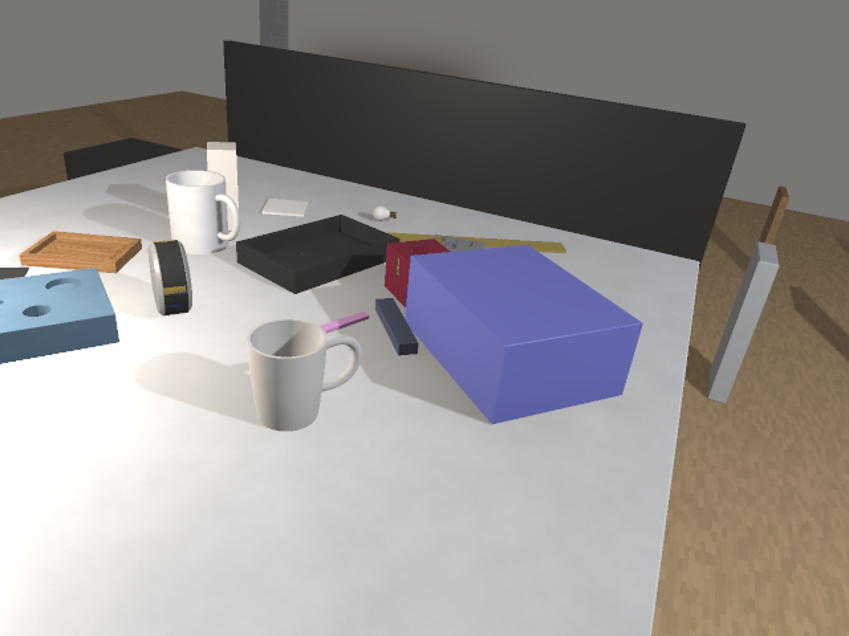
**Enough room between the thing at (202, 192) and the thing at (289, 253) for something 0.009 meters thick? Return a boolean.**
True

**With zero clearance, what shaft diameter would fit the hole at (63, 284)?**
0.036 meters.

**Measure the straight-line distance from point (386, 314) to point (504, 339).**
0.218 meters.

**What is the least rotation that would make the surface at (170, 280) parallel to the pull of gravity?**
21°.

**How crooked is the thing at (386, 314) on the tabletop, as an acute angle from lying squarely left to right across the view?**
73°.

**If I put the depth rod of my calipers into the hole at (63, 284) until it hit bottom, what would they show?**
0.007 meters.

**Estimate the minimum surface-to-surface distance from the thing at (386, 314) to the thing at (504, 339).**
0.005 meters.

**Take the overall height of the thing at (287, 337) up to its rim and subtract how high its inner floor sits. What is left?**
0.080 meters.

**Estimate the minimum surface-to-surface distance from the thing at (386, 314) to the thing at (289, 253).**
0.093 meters.

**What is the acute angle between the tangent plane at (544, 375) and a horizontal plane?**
90°.

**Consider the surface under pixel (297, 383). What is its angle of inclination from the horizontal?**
86°.

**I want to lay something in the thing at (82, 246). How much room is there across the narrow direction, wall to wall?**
0.072 meters.

